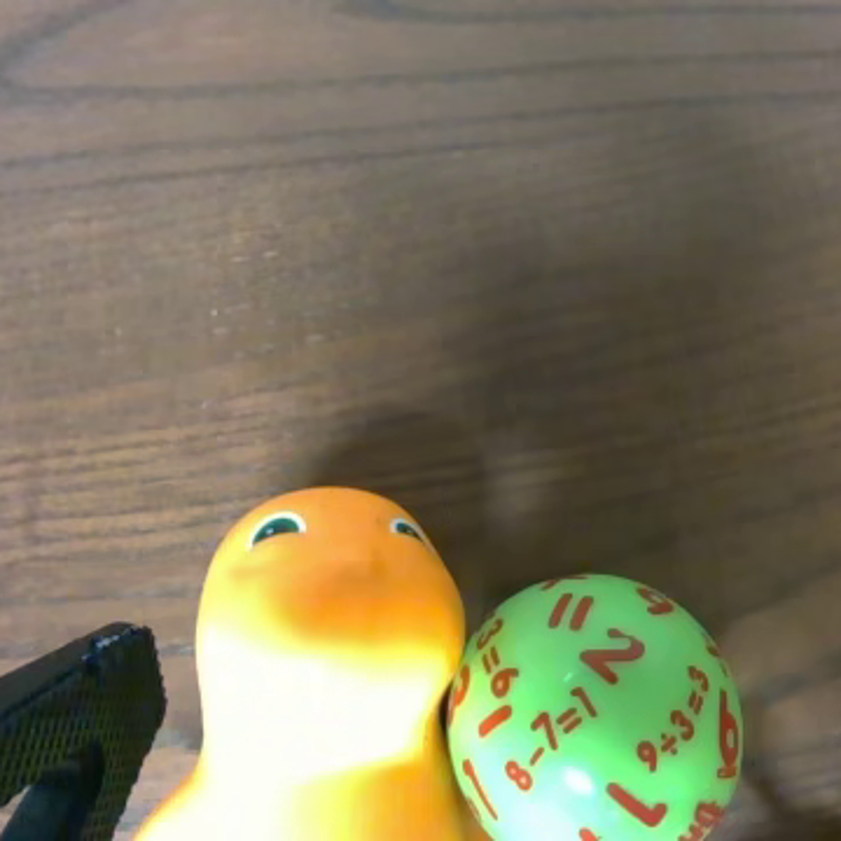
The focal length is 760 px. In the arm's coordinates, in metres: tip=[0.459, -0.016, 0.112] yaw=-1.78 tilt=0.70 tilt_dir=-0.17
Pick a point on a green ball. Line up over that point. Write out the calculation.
Green ball: pixel (596, 737)
Where the gripper would land: (519, 668)
Offset right in the picture ~ 0.015 m
Offset up in the picture ~ -0.011 m
Picture right, in the arm's axes = (cos(yaw), sin(yaw)) = (cos(-1.78), sin(-1.78)) = (-0.208, -0.978)
Picture up, in the arm's axes = (-sin(yaw), cos(yaw)) = (0.978, -0.208)
Move = offset right * picture right + offset up * picture up = 0.015 * (-0.208, -0.978) + (-0.011) * (0.978, -0.208) = (-0.014, -0.012) m
Target = tip + move = (0.459, -0.016) + (-0.014, -0.012) = (0.445, -0.028) m
Length of the move = sqrt((-0.014)**2 + (-0.012)**2) = 0.018 m
Already lined up (within 0.02 m)? 0.018 < 0.02, so yes
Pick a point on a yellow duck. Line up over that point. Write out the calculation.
Yellow duck: pixel (332, 610)
Where the gripper would land: (519, 668)
Offset right in the picture ~ -0.038 m
Offset up in the picture ~ 0.011 m
Picture right, in the arm's axes = (cos(yaw), sin(yaw)) = (cos(-1.78), sin(-1.78)) = (-0.208, -0.978)
Picture up, in the arm's axes = (-sin(yaw), cos(yaw)) = (0.978, -0.208)
Move = offset right * picture right + offset up * picture up = -0.038 * (-0.208, -0.978) + 0.011 * (0.978, -0.208) = (0.019, 0.035) m
Target = tip + move = (0.459, -0.016) + (0.019, 0.035) = (0.478, 0.019) m
Length of the move = sqrt(0.019**2 + 0.035**2) = 0.040 m
Already lined up (within 0.02 m)? 0.040 >= 0.02, so no
